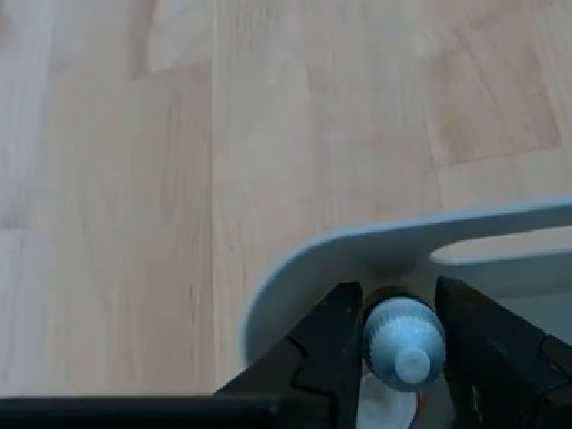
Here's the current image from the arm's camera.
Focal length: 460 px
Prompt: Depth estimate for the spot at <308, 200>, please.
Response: About 0.169 m.

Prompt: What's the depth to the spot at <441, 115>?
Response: About 0.160 m.

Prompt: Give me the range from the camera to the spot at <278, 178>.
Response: About 0.176 m.

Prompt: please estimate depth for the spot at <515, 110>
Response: About 0.151 m.

